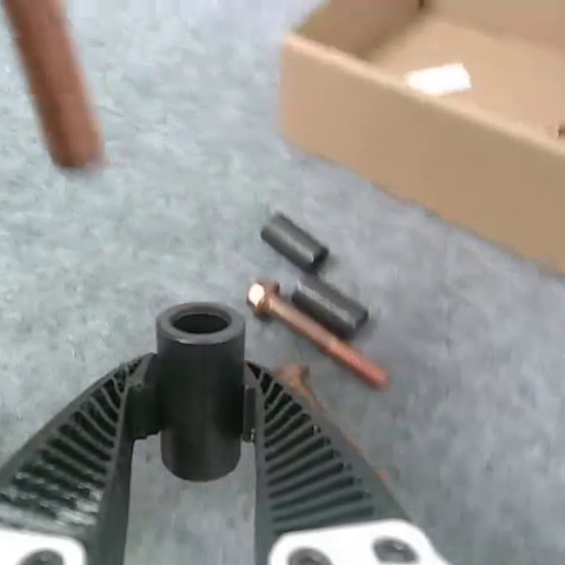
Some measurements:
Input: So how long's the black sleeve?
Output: About 4.2cm
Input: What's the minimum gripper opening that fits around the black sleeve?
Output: About 2.0cm
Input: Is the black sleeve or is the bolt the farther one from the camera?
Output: The bolt
